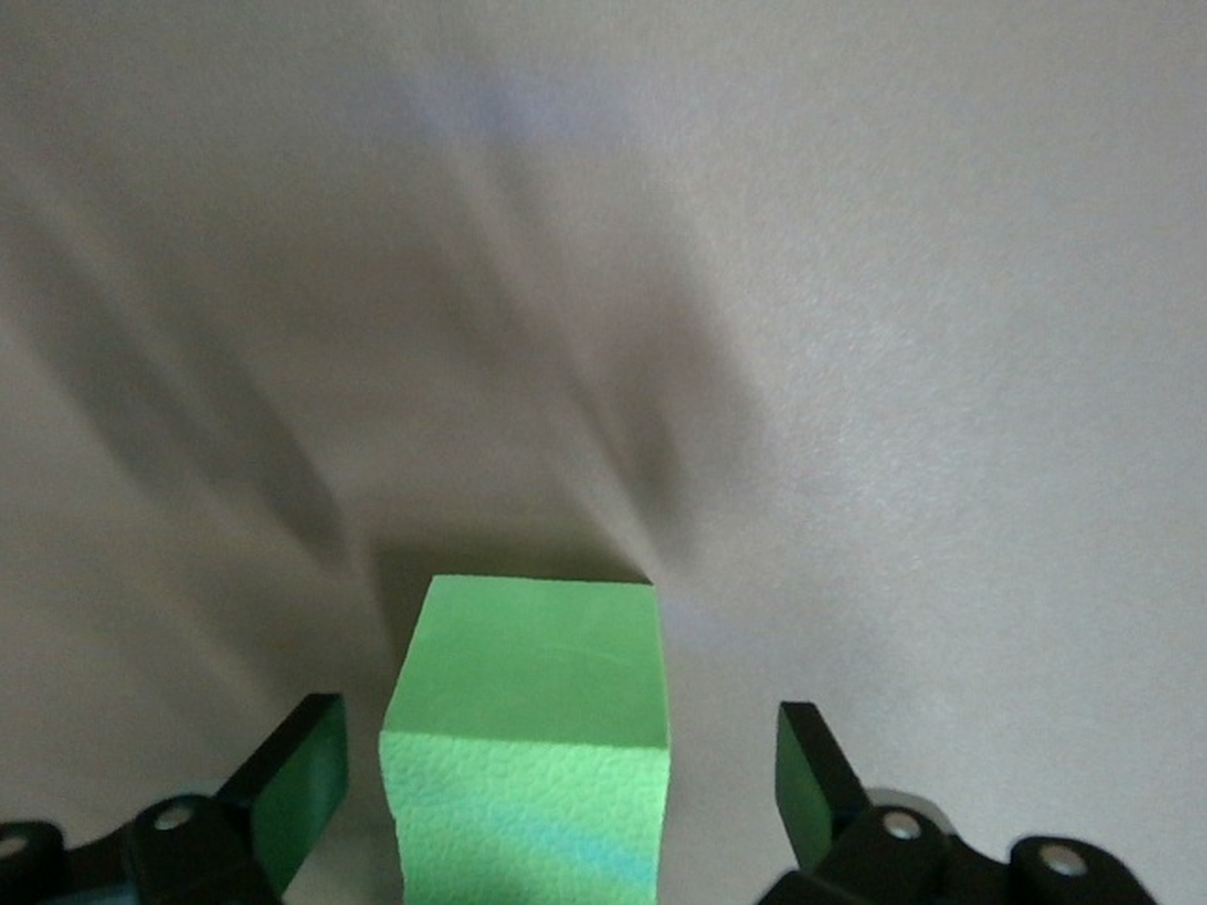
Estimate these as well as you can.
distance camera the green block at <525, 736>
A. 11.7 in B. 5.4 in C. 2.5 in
B
